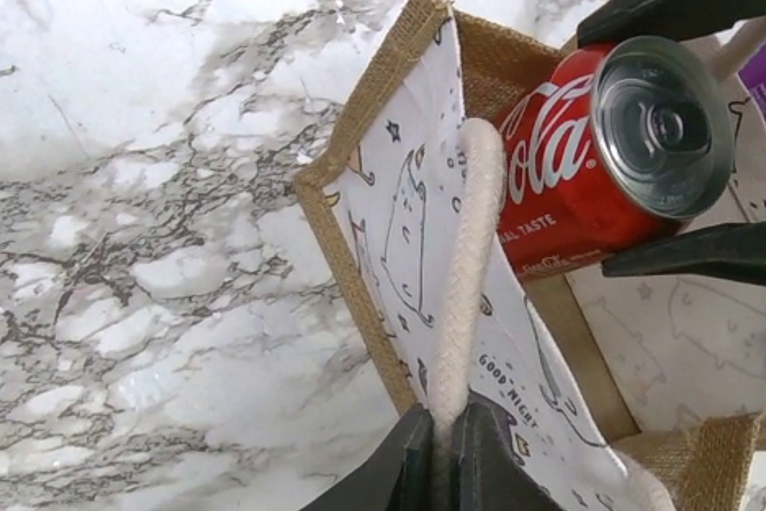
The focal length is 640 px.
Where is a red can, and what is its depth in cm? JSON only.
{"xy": [621, 146], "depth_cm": 17.8}
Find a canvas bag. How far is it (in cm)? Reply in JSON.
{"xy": [699, 452], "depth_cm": 23.2}
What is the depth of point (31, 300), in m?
0.262
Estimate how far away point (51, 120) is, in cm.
27.5
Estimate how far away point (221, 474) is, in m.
0.284
